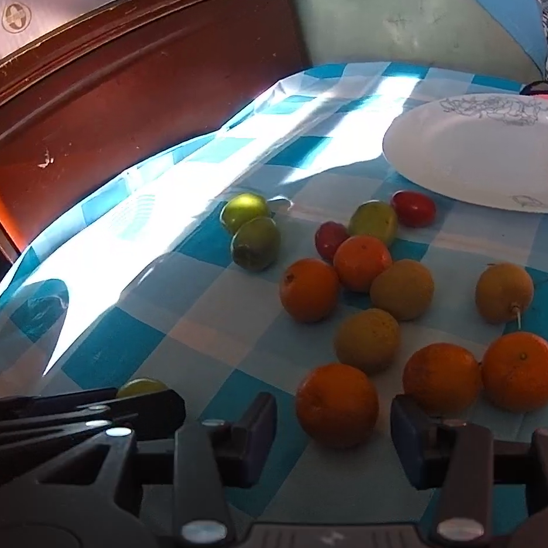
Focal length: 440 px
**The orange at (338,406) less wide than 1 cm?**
Nope

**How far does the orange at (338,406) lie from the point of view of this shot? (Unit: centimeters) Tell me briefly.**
The orange at (338,406) has a depth from the camera of 16.1 cm.

